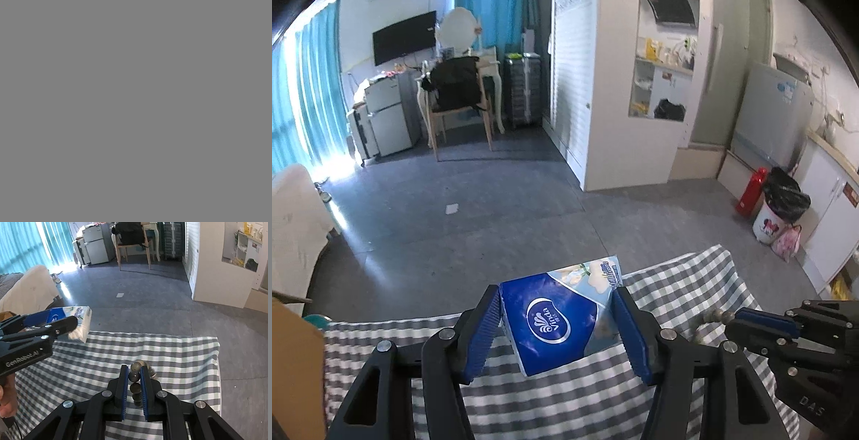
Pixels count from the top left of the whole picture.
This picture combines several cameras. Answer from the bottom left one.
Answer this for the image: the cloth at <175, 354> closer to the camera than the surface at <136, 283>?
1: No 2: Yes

2

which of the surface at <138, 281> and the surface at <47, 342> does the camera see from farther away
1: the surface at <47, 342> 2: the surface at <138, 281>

2

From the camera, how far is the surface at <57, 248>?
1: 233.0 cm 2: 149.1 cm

1

